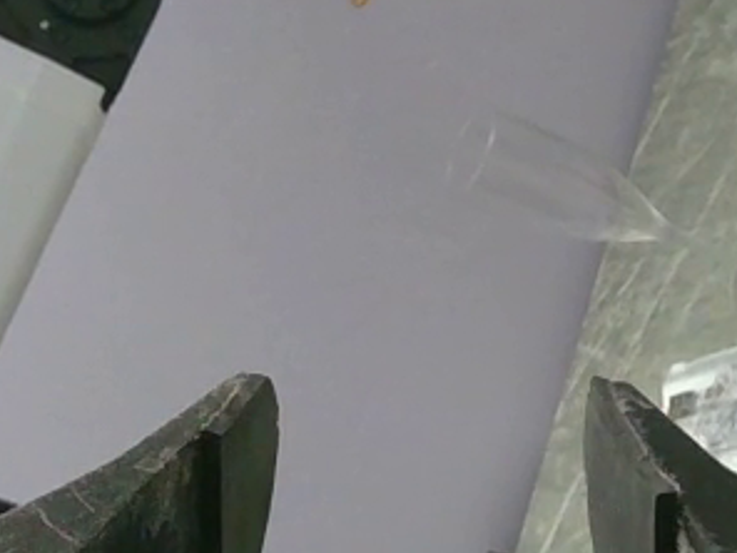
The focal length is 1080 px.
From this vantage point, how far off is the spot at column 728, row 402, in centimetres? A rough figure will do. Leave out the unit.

63

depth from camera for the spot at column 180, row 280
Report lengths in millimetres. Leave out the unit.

776

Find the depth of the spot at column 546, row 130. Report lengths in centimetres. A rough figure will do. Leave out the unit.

85

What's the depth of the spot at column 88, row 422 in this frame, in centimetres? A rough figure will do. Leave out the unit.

76

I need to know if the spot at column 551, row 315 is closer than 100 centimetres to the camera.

Yes

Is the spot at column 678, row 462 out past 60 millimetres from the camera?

Yes

